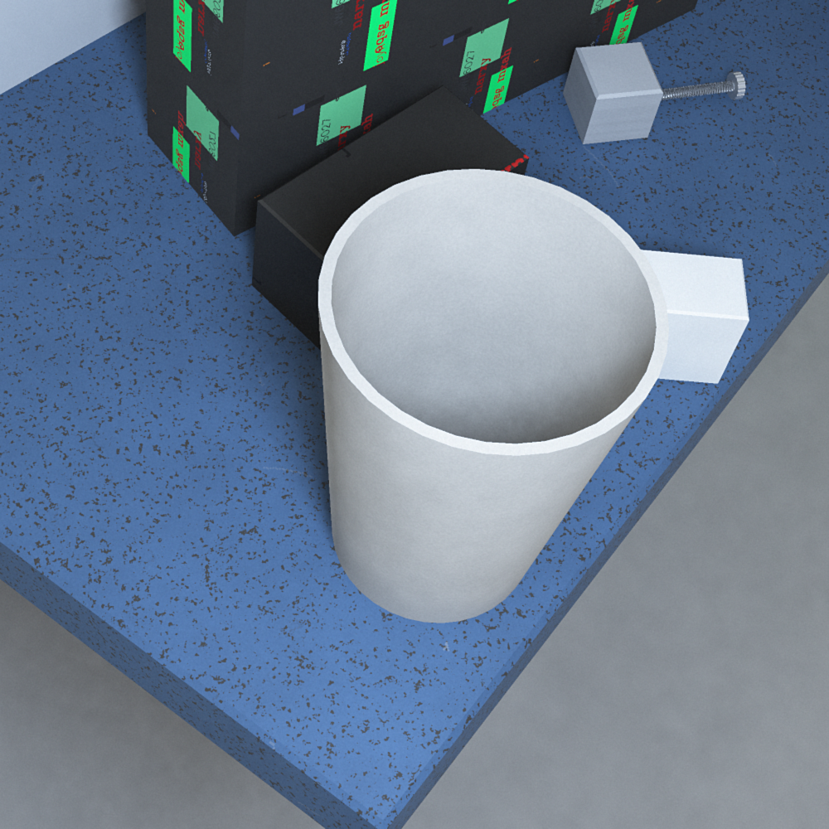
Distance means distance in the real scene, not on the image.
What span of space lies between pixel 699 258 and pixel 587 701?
76.9cm

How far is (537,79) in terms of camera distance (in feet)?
1.869

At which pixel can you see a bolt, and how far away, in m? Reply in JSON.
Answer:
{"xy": [728, 86], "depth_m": 0.578}

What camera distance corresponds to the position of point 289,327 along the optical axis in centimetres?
50.6

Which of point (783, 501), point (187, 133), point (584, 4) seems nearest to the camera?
point (187, 133)

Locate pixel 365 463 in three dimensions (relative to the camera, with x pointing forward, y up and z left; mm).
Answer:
(391, -12, 12)

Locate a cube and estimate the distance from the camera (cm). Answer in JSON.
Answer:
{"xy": [612, 93], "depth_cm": 54.4}

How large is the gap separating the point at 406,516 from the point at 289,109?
5.88 inches

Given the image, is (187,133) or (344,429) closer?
(344,429)

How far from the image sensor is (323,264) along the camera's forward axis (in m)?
0.383

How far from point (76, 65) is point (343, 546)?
0.207 m

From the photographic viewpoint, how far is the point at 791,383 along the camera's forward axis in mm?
1403

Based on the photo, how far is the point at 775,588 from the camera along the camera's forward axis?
1.292 m

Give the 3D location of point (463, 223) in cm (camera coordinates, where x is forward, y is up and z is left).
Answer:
(41.4, 4.8, -1.2)

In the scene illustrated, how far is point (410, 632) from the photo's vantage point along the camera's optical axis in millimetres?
455

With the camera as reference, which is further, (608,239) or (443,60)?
(443,60)

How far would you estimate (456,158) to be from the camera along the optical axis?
1.627 feet

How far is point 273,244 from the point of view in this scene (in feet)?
1.594
